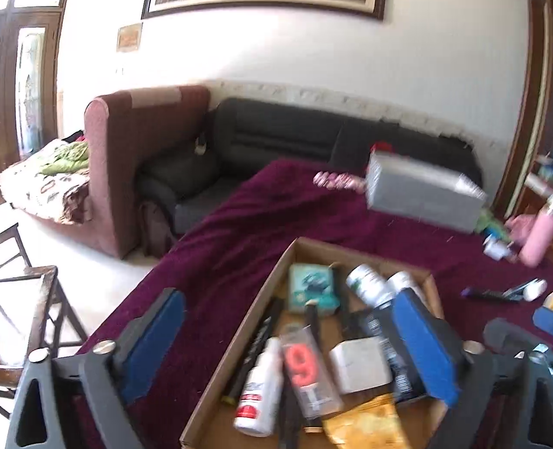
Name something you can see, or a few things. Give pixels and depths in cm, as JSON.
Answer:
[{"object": "cardboard box", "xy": [216, 414], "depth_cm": 17.3}]

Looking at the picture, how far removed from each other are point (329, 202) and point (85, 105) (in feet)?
9.047

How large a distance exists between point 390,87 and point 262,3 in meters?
1.038

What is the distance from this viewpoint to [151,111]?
1152mm

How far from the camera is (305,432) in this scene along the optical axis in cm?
16.5

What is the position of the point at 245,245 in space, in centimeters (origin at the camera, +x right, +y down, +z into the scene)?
(-4.5, 3.0, 38.0)

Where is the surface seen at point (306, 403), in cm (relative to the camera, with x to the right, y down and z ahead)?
(2.2, 14.0, 17.2)

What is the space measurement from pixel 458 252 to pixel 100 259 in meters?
1.623

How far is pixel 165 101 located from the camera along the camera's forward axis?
1235mm

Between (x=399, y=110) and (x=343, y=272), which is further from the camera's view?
(x=399, y=110)

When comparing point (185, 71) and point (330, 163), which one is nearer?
point (330, 163)

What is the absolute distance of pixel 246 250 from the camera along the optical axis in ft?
1.221

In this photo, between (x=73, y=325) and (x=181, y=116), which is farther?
(x=181, y=116)

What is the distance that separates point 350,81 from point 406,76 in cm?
38.2

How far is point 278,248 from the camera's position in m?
0.394

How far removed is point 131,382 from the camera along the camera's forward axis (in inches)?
2.53

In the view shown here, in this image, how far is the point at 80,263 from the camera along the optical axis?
121.1 cm

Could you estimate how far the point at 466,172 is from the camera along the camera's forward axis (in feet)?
4.373
